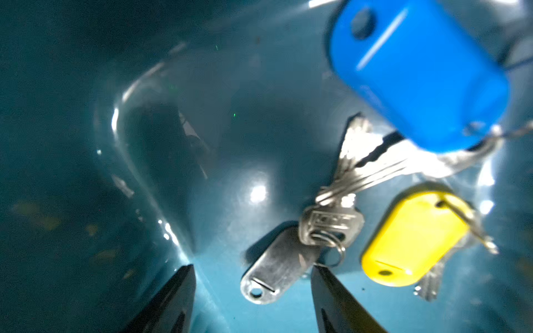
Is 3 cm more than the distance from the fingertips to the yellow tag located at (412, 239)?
No.

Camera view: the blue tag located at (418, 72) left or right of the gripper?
Going by the photo, right.

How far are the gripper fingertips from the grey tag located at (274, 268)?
Around 0.3 in, I'd say.

